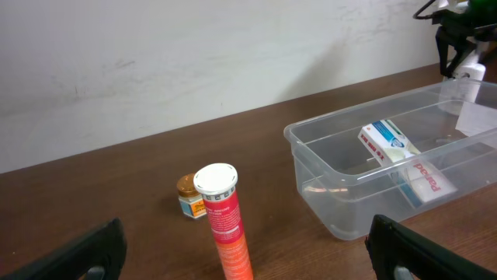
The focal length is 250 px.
Input: Give the coordinates of the small gold-lidded jar relative to where the fingertips meet when the gripper is closed, in cm, camera axes x right, y down, z forward.
Output: (-7.6, 4.2, 23.6)
